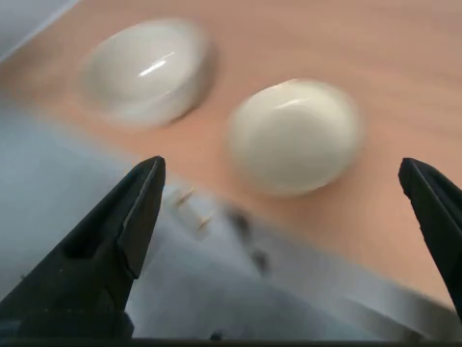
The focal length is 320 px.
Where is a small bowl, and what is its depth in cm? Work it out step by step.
Location: (295, 133)
Edges: (232, 158), (359, 115)
Size in the image = √((359 - 232)² + (158 - 115)²) = 134 px
Physical size ≈ 14.4 cm
Distance from the camera = focal length × physical size / size in the image = 320 × 14.4 / 134 = 34.4 cm
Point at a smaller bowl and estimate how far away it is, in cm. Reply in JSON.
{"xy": [145, 73], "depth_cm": 42.8}
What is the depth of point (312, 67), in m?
0.416
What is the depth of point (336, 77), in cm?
39.9
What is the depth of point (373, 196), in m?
0.308
